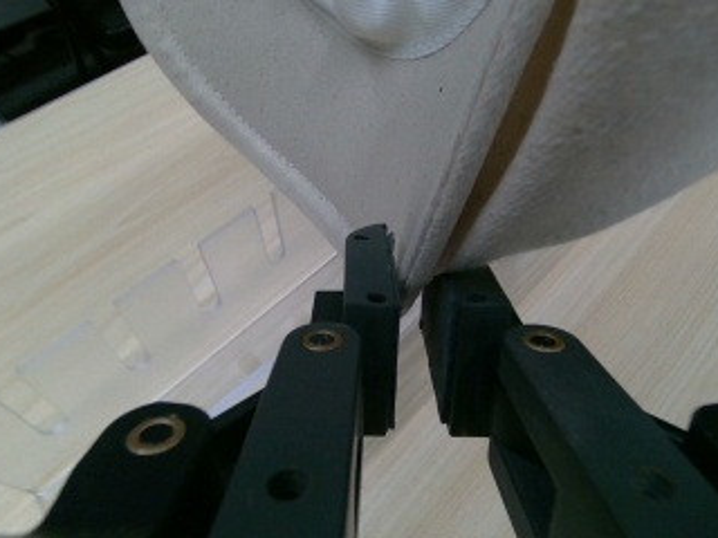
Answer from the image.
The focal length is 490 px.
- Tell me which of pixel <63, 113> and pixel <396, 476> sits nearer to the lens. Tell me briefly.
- Closer: pixel <396, 476>
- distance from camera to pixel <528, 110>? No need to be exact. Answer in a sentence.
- I'd say 75 millimetres.
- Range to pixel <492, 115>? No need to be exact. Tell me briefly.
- Depth: 76 millimetres.
